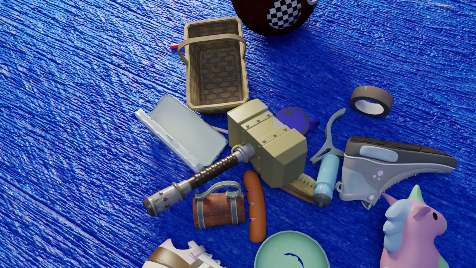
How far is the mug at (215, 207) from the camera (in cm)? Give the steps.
Edges: (192, 204), (244, 204)
Actual span across the view ~ 11.5 cm
Span in pixels = 244 - 192 = 52 px
Focal length ~ 340 px
Depth = focal length * actual span / span in pixels = 340 * 11.5 / 52 = 75.2 cm
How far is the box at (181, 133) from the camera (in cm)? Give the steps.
Edges: (156, 105), (215, 160)
Actual span across the view ~ 18.9 cm
Span in pixels = sqrt((215 - 156)**2 + (160 - 105)**2) = 81 px
Depth = focal length * actual span / span in pixels = 340 * 18.9 / 81 = 79.3 cm
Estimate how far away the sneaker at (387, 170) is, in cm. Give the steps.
Edges: (344, 151), (454, 168)
Actual span across the view ~ 24.8 cm
Span in pixels = sqrt((454 - 344)**2 + (168 - 151)**2) = 111 px
Depth = focal length * actual span / span in pixels = 340 * 24.8 / 111 = 76.0 cm
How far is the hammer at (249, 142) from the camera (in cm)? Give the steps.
Edges: (262, 102), (153, 216)
Actual span across the view ~ 32.3 cm
Span in pixels = sqrt((262 - 153)**2 + (216 - 102)**2) = 158 px
Depth = focal length * actual span / span in pixels = 340 * 32.3 / 158 = 69.5 cm
